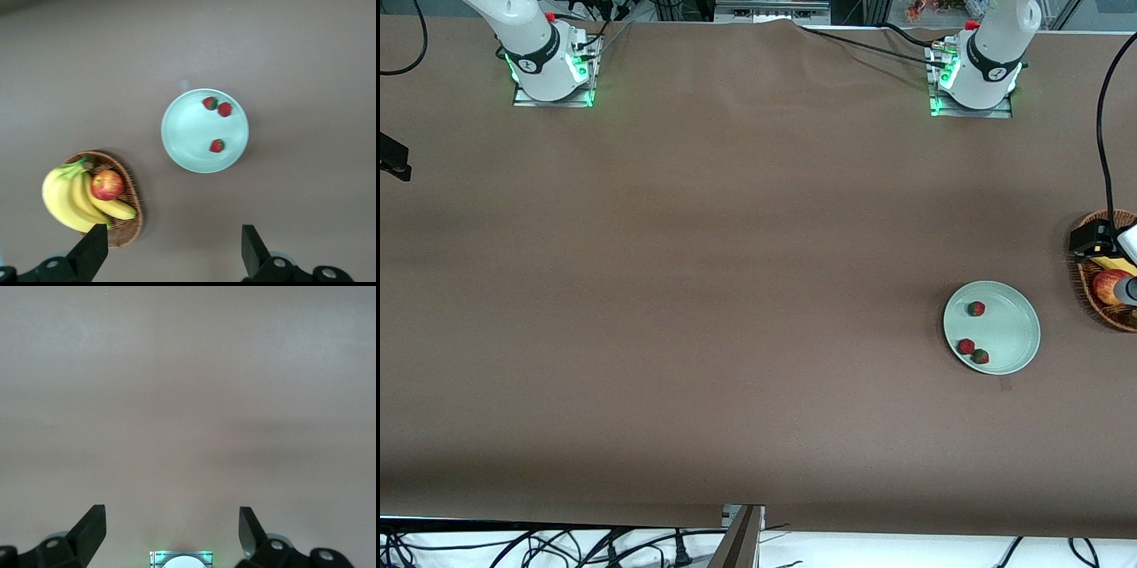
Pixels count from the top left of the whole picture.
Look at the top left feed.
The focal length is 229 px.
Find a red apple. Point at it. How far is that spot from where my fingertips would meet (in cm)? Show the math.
Where the fingertips would meet: at (175, 229), depth ≈ 16.4 cm
Red apple: at (108, 184), depth ≈ 53.6 cm
Forward = object depth - fingertip depth = 53.6 - 16.4 = 37.2 cm
Right of the fingertips ≈ -18.2 cm
Down from the fingertips ≈ 3.4 cm
Total distance = √(forward² + right² + down²) = √(37.2² + (-18.2)² + 3.4²) = 41.6 cm
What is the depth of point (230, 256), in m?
0.622
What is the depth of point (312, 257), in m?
0.595
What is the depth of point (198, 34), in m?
0.498
